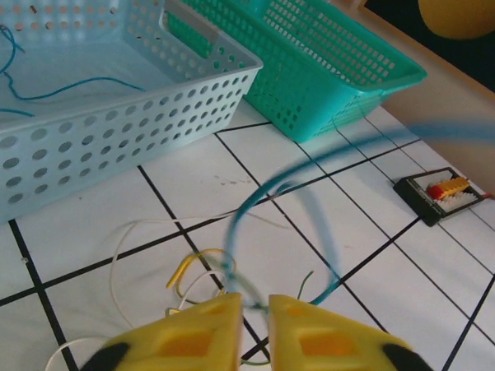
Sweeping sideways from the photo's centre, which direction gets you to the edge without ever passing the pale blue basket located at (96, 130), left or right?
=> Right.
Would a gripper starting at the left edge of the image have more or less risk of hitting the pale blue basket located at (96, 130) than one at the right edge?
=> More.
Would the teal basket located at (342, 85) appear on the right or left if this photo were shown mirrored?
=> Left.
